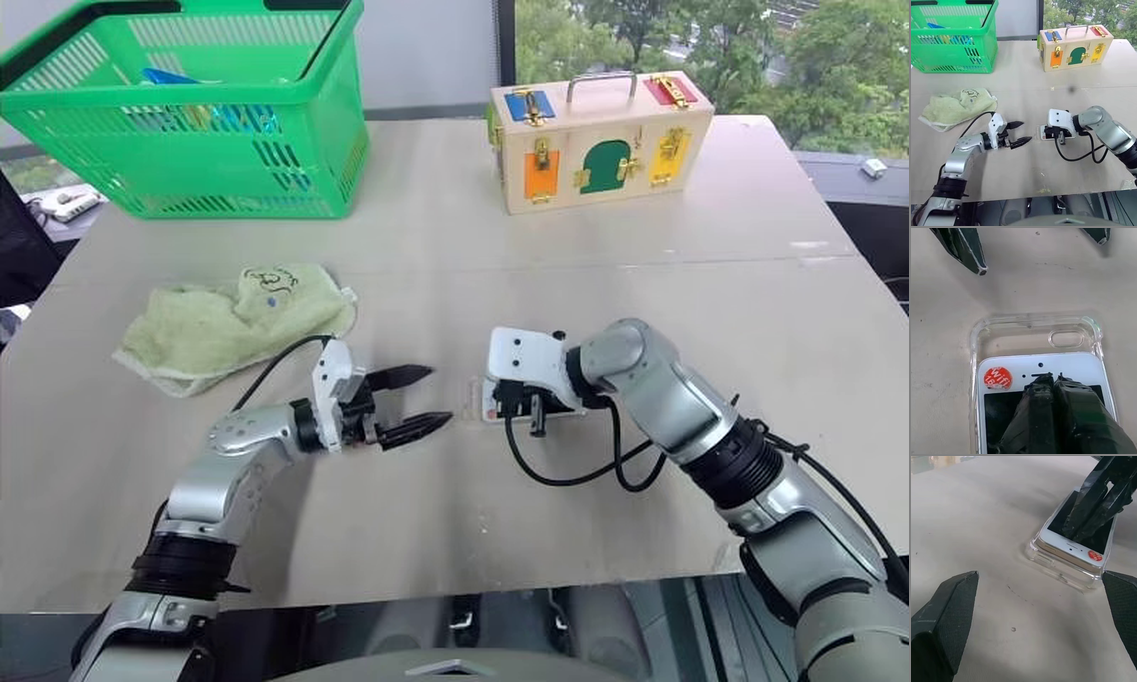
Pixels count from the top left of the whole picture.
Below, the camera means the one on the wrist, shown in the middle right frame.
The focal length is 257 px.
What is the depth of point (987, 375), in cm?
10.3
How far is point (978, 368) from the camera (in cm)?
10.5
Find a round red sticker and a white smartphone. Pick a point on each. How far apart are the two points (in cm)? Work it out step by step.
Round red sticker: pixel (997, 378), depth ≈ 10.3 cm
White smartphone: pixel (1082, 368), depth ≈ 10.9 cm
Gap across the image ≈ 3.6 cm
Depth gap = 10.9 − 10.3 = 0.6 cm
Total distance = √(gap across the image² + depth gap²) = √(3.6² + 0.6²) = 3.6 cm
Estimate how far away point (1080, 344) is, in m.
0.119
